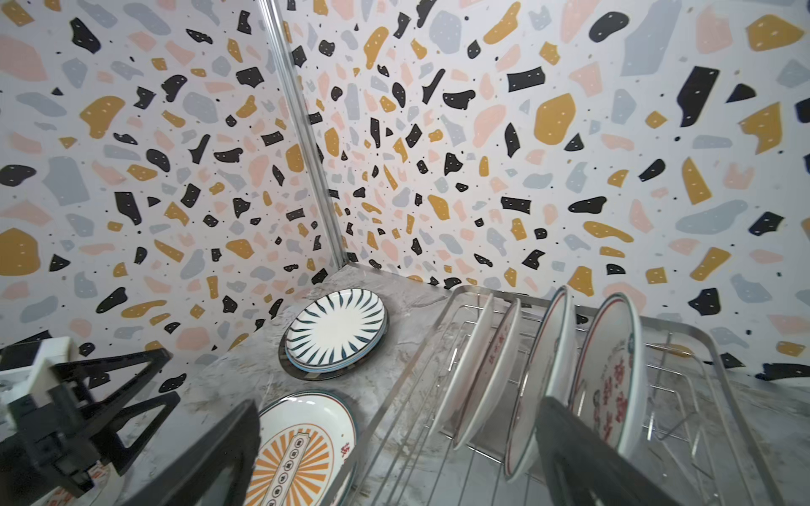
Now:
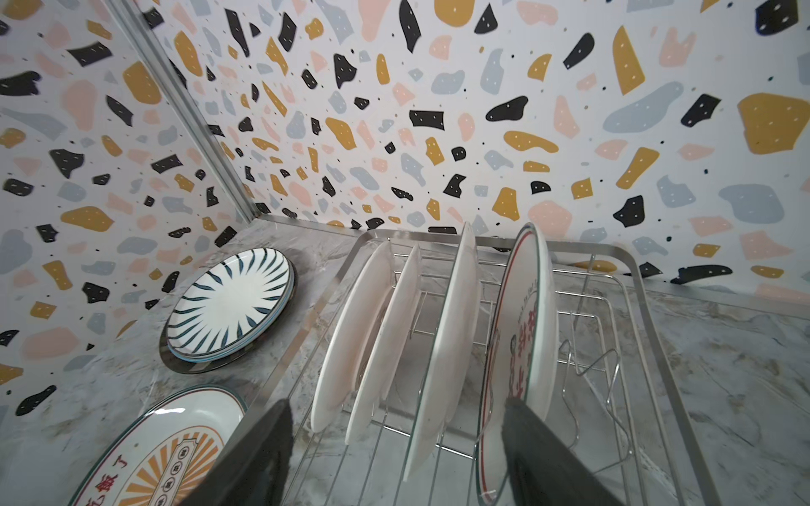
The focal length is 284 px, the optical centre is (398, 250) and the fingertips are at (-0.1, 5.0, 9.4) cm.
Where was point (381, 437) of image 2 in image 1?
[473, 463]
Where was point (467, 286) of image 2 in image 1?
[571, 336]
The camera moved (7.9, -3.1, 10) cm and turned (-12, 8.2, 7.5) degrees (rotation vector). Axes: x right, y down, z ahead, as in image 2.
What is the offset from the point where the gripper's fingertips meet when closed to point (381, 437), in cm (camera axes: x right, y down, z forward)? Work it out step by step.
In image 1: (473, 463)
Lens distortion: small
With the camera's turn undone = (473, 463) rotated by (12, -8.2, -7.5) degrees = (444, 370)
Parallax in y = 370 - 437 = -67 px
Pixels from centre = 370 - 250 = 120 px
Depth = (focal length * move down - pixels from centre * move ahead) / parallax = (284 * (-3.1) - 120 * 10) / (-67) = (-880.4 - 1200) / (-67) = -2080.4 / (-67) = 31.1 cm
Right of the camera: about -1.9 cm
Down from the camera: about 19.3 cm
Offset = (right, down, depth) - fingertips = (-1.9, 19.3, 31.1) - (-0.1, 5.0, 9.4) = (-1.8, 14.3, 21.7) cm
Between the fingers? no
